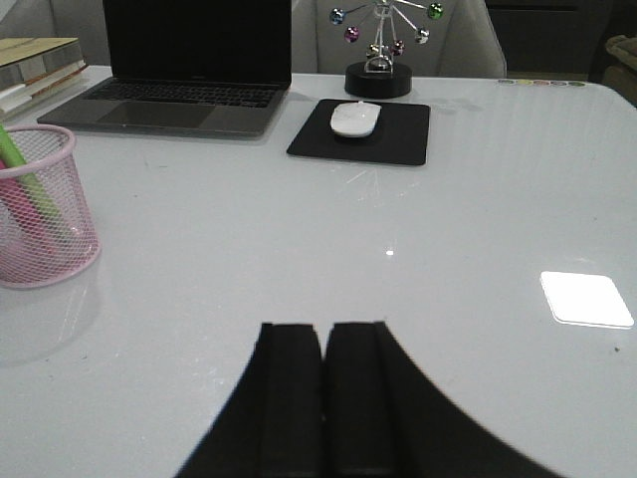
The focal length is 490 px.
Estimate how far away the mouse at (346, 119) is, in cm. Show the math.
True span ~ 5.8 cm
Opposite edges: (330, 119), (376, 119)
Span in pixels = 376 - 330 = 46 px
Depth = focal length * true span / span in pixels = 490 * 5.8 / 46 = 61.8 cm
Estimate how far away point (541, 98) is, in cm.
74.9
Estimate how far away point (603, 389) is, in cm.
29.6
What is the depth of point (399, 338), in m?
0.332
